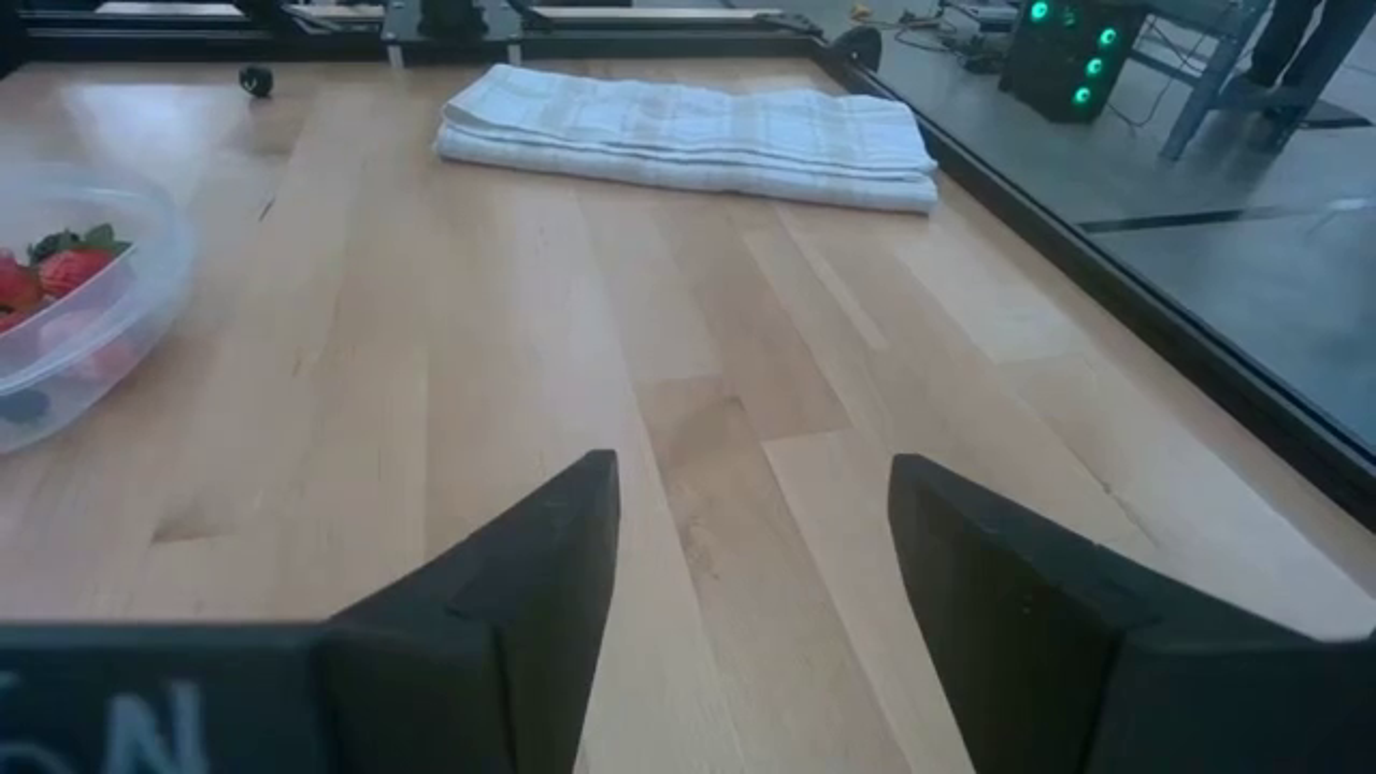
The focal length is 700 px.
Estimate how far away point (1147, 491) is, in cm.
29.9
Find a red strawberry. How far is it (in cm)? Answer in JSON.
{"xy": [65, 269], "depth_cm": 29.7}
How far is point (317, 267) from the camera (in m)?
0.380
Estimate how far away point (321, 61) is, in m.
0.626
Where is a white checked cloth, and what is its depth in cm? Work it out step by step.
Pixel: (805, 147)
Opposite edges: (443, 108), (931, 159)
Size in the image = sqrt((931 - 443)^2 + (159 - 108)^2) = 491 px
Actual size: about 35.2 cm
Depth = focal length * actual size / size in the image = 700 * 35.2 / 491 = 50.2 cm
